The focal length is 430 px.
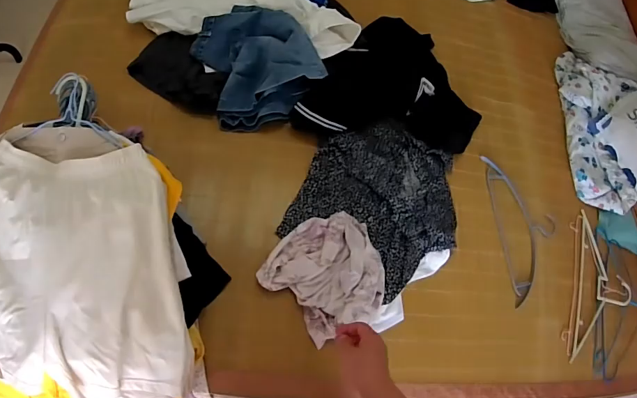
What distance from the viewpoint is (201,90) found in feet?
3.06

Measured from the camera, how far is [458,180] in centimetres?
99.7

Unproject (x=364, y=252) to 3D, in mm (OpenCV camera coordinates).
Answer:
(89, 102, 823)

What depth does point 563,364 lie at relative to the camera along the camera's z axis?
34.43 inches

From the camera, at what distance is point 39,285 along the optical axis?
586mm

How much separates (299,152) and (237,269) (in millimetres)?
291

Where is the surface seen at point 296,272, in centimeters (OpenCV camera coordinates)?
(-4.0, 13.9, 80.7)

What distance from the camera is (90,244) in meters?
0.61

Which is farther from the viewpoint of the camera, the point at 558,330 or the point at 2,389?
the point at 558,330

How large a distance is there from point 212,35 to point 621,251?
4.164 feet

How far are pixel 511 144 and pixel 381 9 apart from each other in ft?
1.75

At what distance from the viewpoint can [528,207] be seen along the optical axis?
39.78 inches

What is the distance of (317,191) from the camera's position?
91.7cm

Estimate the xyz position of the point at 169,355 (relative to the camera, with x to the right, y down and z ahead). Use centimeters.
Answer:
(-24.1, 25.7, 64.2)

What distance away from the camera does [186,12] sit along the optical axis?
97.5 centimetres

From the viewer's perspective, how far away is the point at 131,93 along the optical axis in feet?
3.03

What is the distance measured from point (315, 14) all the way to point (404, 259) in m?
0.61

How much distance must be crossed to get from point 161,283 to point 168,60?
590 mm

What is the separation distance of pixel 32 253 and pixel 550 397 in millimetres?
1145
